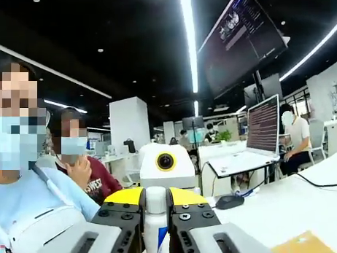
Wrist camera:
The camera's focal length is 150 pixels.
**how far between the hanging screen at x=242, y=35 and the open laptop at x=258, y=133
(Unit: inches)**
~18.1 inches

**i need the depth for the hanging screen at x=242, y=35
(Unit: inches)**
The camera is 21.1 inches from the hanging screen at x=242, y=35.

**Estimate depth: the cap at x=157, y=201. (Unit: inches)**
Roughly 4.0 inches from the viewpoint.

**Give the depth of the spot at pixel x=282, y=172 relative to the camera. (Unit: inches)**
About 67.1 inches.

**Tell me the distance between the camera and the spot at pixel x=250, y=5. (Unit: inches)**
It's about 16.3 inches away.

